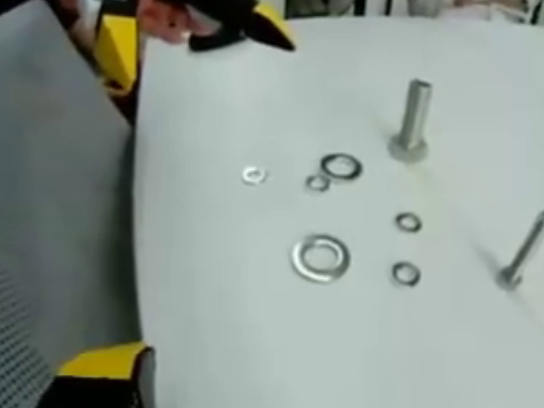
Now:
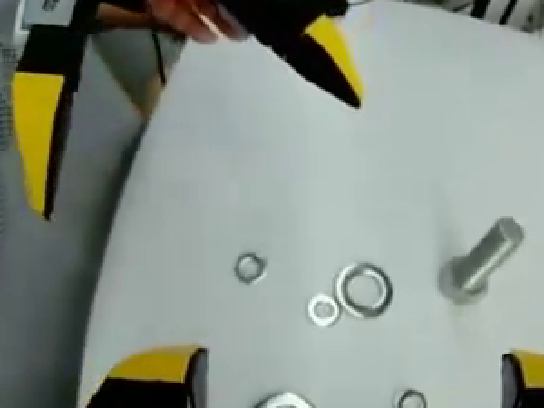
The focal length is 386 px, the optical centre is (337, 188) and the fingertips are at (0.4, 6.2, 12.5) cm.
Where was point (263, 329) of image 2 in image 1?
[277, 205]
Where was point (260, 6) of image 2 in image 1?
[221, 3]
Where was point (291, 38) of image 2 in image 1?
[245, 18]
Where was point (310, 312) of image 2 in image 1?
[306, 187]
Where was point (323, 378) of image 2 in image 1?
[334, 220]
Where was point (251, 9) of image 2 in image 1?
[215, 6]
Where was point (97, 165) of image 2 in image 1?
[108, 154]
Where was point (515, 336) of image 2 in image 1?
[463, 172]
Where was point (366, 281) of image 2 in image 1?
[339, 163]
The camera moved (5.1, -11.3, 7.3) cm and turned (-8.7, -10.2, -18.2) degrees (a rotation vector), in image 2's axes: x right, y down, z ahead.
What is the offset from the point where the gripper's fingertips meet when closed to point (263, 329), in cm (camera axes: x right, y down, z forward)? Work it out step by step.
In image 1: (277, 205)
Lens distortion: small
Without the rotation = (277, 205) rotated by (8.7, 10.2, 18.2) degrees = (352, 138)
Disparity in y = 138 - 329 = -191 px
Pixels from centre = 138 - 188 = -50 px
Depth = (focal length * move down - pixels from centre * move ahead) / disparity = (386 * (-11.3) - (-50) * 7.3) / (-191) = (-4361.8 - (-365)) / (-191) = -3996.8 / (-191) = 20.9 cm
Right of the camera: about -4.3 cm
Down from the camera: about 8.1 cm
Offset = (right, down, depth) - fingertips = (-4.3, 8.1, 20.9) - (0.4, 6.2, 12.5) = (-4.7, 1.9, 8.4) cm
Between the fingers? no
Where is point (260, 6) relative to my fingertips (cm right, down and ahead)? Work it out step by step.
In image 1: (221, 3)
Lens distortion: noticeable, but triangulation still works here
Without the rotation = (221, 3) rotated by (8.7, 10.2, 18.2) degrees = (361, -88)
Disparity in x = 361 - 260 = 101 px
Pixels from centre = 361 - 337 = 24 px
Depth = (focal length * move right - pixels from centre * move ahead) / disparity = (386 * 5.1 - 24 * 7.3) / 101 = (1968.6 - 175.2) / 101 = 1793.4 / 101 = 17.8 cm
Right of the camera: about -3.9 cm
Down from the camera: about -9.3 cm
Offset = (right, down, depth) - fingertips = (-3.9, -9.3, 17.8) - (0.4, 6.2, 12.5) = (-4.3, -15.5, 5.3) cm
Between the fingers? no
